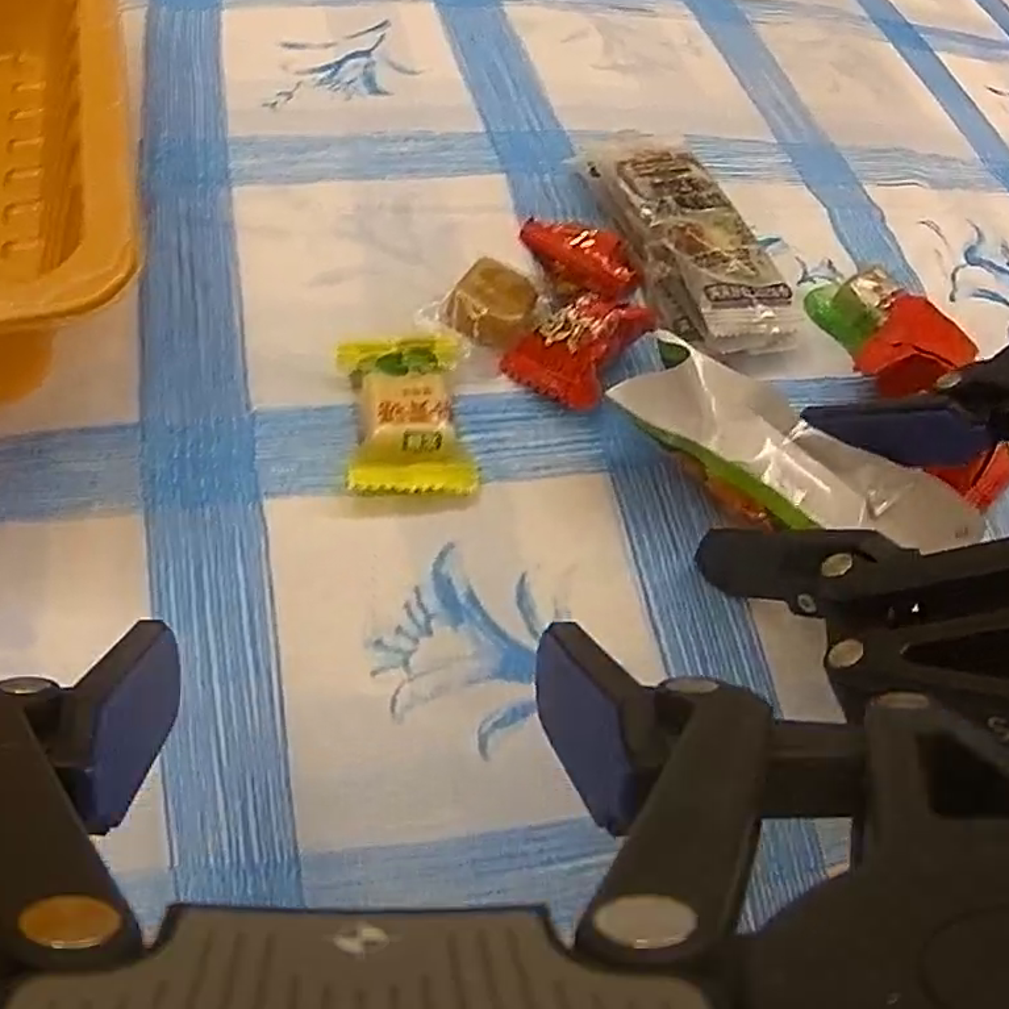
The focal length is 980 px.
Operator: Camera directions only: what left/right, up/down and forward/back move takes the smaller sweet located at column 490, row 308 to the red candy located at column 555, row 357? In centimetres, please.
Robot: Right by 1.7 cm, down by 1.3 cm, back by 0.6 cm
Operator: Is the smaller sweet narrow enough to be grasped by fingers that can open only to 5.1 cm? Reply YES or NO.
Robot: YES
